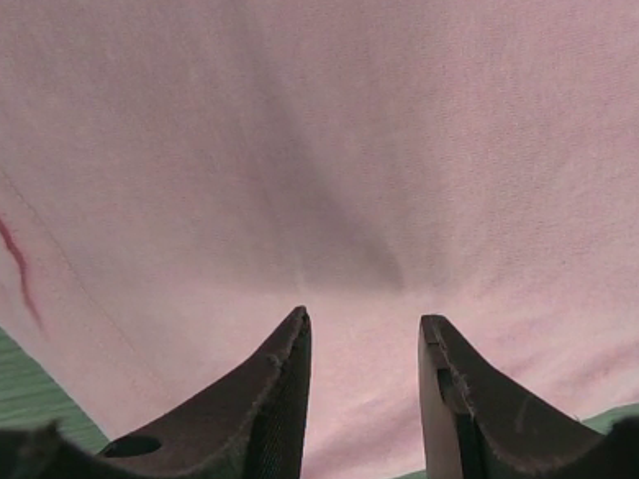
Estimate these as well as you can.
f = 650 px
**Need depth of the spot at [17, 135] from the camera. (Unit: inches)**
Approximately 5.7 inches.

**how far away is the spot at [330, 161] from the spot at [113, 220]
(Unit: inches)**
I get 2.1 inches.

**How far are the spot at [140, 125] and the spot at [402, 23] from each other? (Unit: inches)**
Estimated: 2.4 inches.

**Please tell me the depth of the spot at [290, 127] as seen from the camera. (Unit: inches)**
Somewhere near 5.6 inches.

**distance from camera to the spot at [140, 125]? (Unit: inches)**
Looks like 5.6 inches.

**Let me check the distance from the spot at [290, 127] to the spot at [402, 109]. (Unit: inches)**
That's roughly 1.0 inches.

